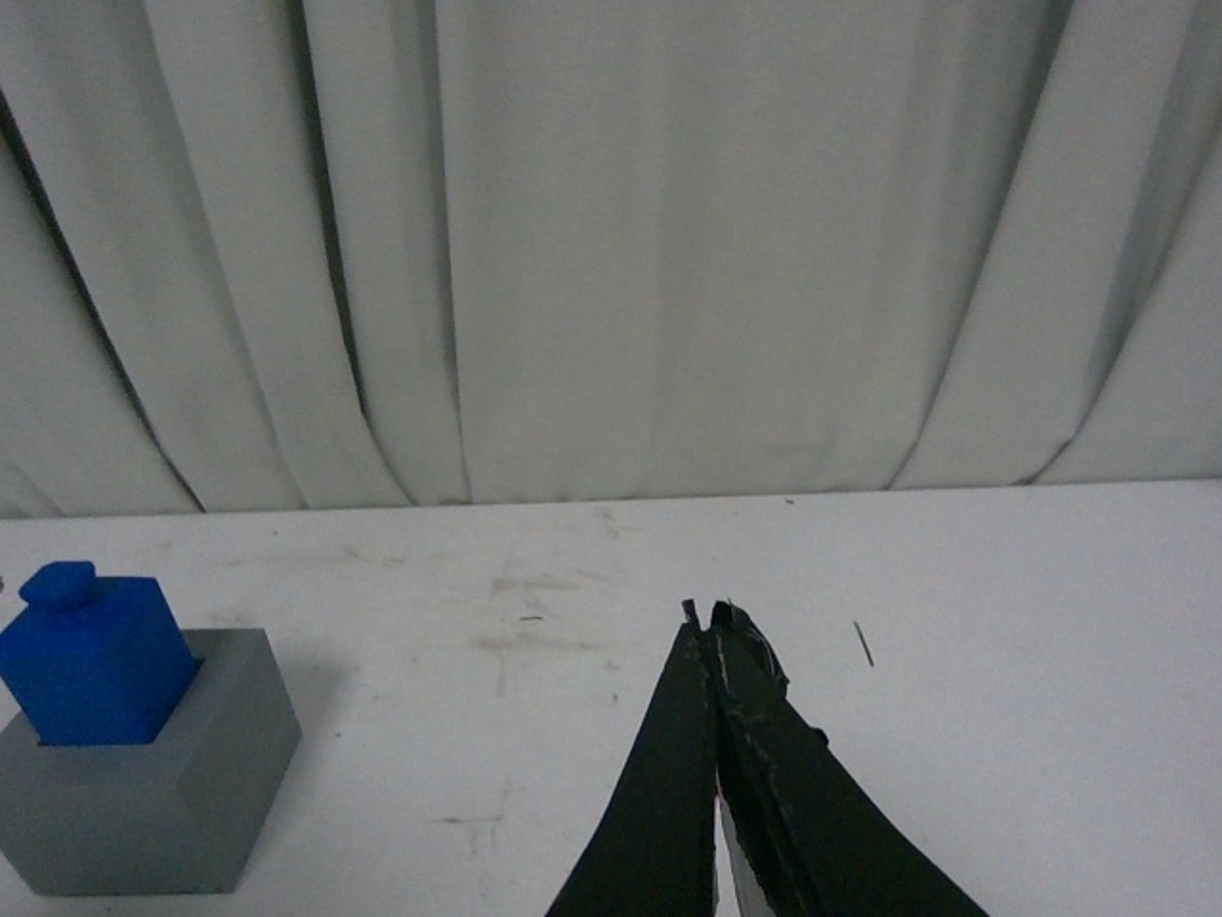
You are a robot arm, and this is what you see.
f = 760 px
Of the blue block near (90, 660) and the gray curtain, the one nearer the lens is the blue block.
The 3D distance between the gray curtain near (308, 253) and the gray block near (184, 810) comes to 30.3 cm.
